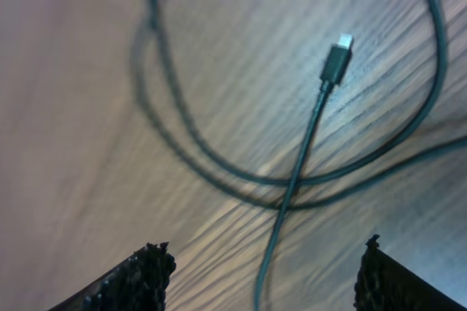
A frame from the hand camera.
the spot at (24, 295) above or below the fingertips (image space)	below
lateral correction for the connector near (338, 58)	right
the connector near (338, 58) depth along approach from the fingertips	9.6 centimeters
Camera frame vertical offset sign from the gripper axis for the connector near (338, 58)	up
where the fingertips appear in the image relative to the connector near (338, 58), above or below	below
